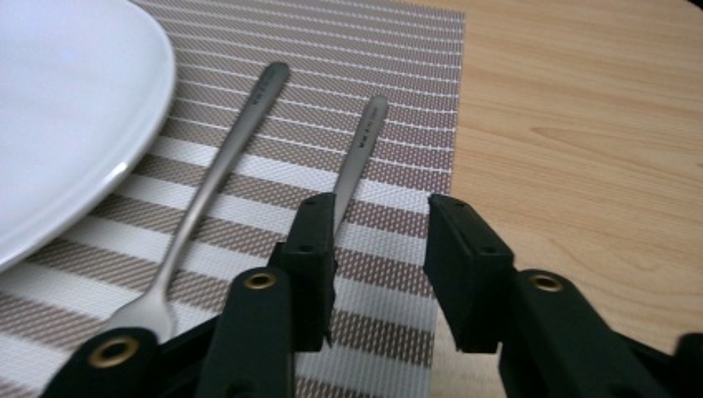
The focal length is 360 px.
<question>Length of the straight line joining the spot at pixel column 503, row 136 and the spot at pixel column 339, row 22?
A. 20.3 cm
B. 12.4 cm</question>
<answer>B</answer>
<question>From the camera's point of view, is the spot at pixel column 639, row 239 or the spot at pixel column 529, row 65 farther away?
A. the spot at pixel column 529, row 65
B. the spot at pixel column 639, row 239</question>
<answer>A</answer>
<question>camera to the spot at pixel column 353, row 67 distance pls
A. 19.7 cm
B. 8.0 cm
C. 12.6 cm</question>
<answer>A</answer>
<question>Check: the spot at pixel column 503, row 136 nearer than 40 cm to camera?
A. No
B. Yes</question>
<answer>B</answer>
